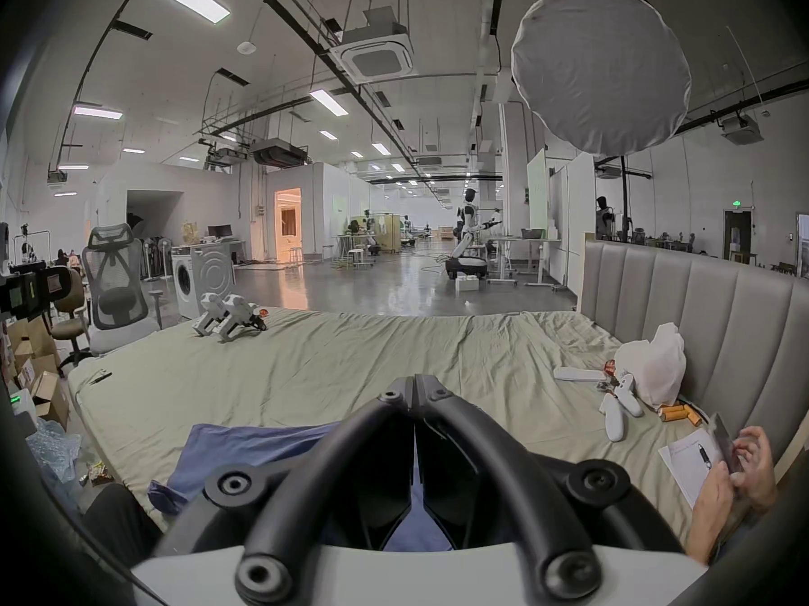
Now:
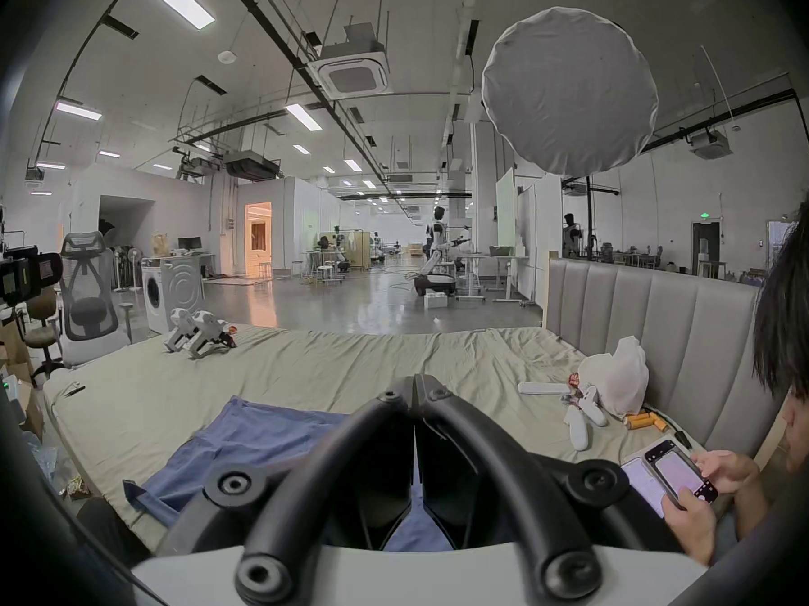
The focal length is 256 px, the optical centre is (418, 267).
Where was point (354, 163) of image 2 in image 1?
[383, 147]
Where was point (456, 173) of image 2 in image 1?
[485, 155]
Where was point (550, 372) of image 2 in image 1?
[585, 358]
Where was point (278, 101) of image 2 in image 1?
[302, 88]
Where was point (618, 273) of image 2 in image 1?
[657, 257]
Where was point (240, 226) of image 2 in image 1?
[270, 213]
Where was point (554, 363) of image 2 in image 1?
[590, 349]
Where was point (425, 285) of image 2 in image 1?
[456, 268]
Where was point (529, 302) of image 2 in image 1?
[561, 286]
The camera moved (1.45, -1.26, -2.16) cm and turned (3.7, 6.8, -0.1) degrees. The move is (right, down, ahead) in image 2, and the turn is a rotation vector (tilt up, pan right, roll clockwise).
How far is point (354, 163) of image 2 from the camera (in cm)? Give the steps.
Same point in image 1: (383, 147)
Lens distortion: too large to triangulate
Depth ≈ 739.7 cm
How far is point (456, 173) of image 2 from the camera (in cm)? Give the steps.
Same point in image 1: (485, 155)
Lens distortion: too large to triangulate
Depth ≈ 757.3 cm
